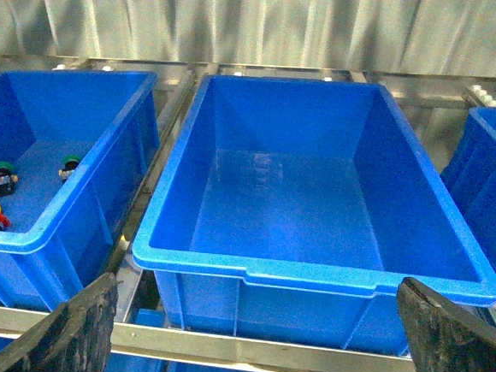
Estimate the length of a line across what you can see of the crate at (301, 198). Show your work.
Actual size ~ 34.9 cm
Edges: (153, 194), (467, 228)
Size in the image = sqrt((467 - 153)**2 + (228 - 194)**2) = 316 px
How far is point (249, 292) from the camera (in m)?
0.357
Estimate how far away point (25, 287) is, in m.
0.418
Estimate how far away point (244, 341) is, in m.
0.404
